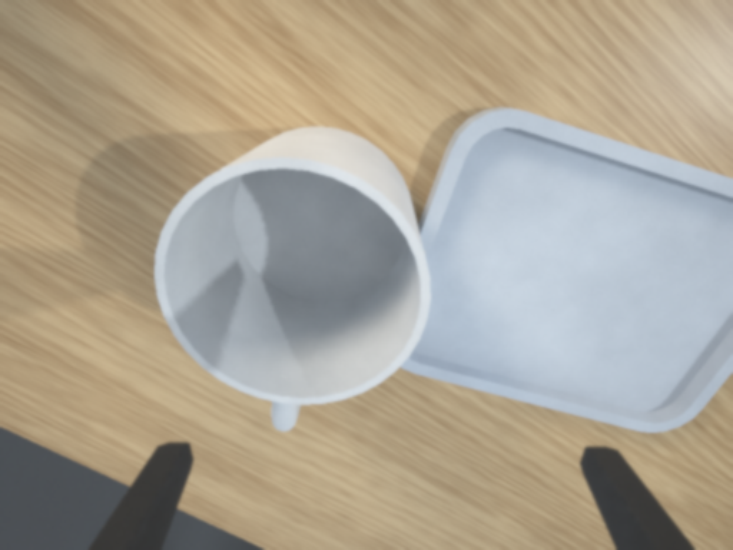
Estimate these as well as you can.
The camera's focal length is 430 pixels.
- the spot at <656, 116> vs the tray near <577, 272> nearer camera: The spot at <656, 116>
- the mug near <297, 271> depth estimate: 0.213m
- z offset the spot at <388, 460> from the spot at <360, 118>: 0.085m
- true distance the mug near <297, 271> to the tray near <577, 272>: 0.137m
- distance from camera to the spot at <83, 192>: 0.203m
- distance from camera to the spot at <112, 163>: 0.197m
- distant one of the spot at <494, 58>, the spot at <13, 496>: The spot at <13, 496>
